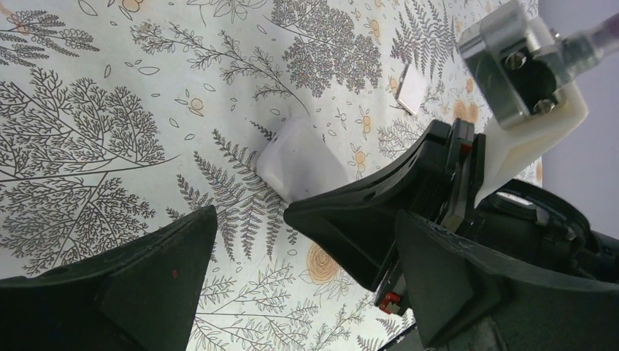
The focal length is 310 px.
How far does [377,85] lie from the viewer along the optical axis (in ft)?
1.021

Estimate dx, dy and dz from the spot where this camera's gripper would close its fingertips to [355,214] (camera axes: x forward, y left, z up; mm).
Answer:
(33, -28, -2)

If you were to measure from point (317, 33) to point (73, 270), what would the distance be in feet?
0.799

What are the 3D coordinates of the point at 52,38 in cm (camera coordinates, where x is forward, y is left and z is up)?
(15.2, 12.7, 6.9)

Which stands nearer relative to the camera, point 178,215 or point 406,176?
point 406,176

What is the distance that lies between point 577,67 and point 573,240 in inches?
3.44

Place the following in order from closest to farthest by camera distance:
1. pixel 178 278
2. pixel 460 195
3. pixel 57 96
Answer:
pixel 178 278 < pixel 460 195 < pixel 57 96

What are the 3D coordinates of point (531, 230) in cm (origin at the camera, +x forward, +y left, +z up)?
(14.7, -10.5, -2.5)

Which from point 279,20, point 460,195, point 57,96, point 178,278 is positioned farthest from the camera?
point 279,20

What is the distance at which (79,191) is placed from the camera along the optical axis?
0.160 metres

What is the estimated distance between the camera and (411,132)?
13.76 inches

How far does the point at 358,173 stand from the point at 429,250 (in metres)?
0.189

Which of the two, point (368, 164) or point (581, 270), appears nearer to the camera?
point (581, 270)

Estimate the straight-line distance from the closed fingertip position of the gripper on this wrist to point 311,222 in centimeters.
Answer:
6.0

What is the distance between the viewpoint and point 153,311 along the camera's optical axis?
9.0cm

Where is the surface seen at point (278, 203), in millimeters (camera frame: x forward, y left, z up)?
(238, 25, -19)

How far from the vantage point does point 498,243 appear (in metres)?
0.147

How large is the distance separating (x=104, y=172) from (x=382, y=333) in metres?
0.290

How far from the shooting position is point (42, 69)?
15.0 centimetres

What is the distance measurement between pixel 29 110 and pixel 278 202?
0.494 feet

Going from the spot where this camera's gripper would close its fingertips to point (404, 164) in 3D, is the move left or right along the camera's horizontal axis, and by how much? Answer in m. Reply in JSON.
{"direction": "right", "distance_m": 0.053}

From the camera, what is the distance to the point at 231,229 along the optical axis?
0.213 meters

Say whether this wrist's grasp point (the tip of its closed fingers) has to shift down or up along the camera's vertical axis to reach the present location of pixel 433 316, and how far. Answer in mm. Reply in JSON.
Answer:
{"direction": "down", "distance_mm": 27}

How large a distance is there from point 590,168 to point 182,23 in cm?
77.9

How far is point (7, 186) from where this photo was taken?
143mm

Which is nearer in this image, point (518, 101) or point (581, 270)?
point (518, 101)

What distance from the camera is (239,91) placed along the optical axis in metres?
0.216
